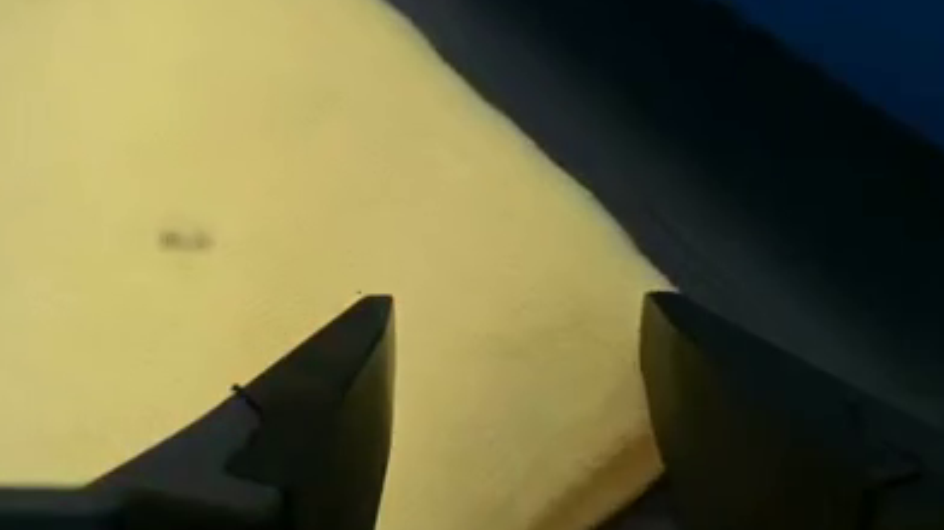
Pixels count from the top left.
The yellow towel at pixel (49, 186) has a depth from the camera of 19.1cm.
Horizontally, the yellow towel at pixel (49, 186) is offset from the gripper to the left.
